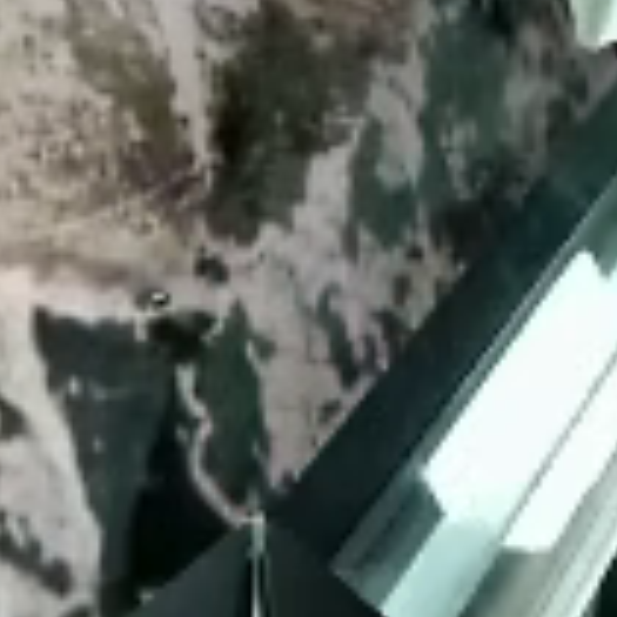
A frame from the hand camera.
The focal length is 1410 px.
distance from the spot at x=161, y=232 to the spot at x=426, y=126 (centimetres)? 19.8 centimetres
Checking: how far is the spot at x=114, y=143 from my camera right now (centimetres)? 55.6 centimetres
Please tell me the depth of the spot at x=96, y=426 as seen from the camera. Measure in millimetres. 539 millimetres
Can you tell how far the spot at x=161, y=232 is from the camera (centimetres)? 57.2 centimetres
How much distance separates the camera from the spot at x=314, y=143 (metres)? 0.651 metres
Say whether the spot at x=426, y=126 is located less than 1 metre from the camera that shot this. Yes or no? yes
